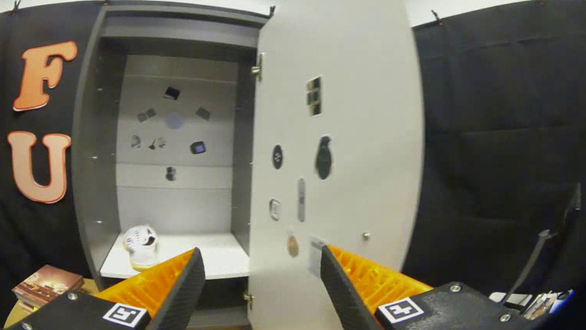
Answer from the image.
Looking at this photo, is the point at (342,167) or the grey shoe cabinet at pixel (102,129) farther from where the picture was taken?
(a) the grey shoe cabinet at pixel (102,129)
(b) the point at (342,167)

(a) the grey shoe cabinet at pixel (102,129)

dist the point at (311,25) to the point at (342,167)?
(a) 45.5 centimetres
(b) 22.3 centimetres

(b) 22.3 centimetres

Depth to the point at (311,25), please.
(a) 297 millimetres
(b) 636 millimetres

(a) 297 millimetres

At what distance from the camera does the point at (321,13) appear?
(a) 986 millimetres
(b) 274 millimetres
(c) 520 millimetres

(b) 274 millimetres

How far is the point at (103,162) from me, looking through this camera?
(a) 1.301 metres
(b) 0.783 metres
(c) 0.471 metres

(c) 0.471 metres

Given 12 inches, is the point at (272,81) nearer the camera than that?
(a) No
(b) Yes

(a) No

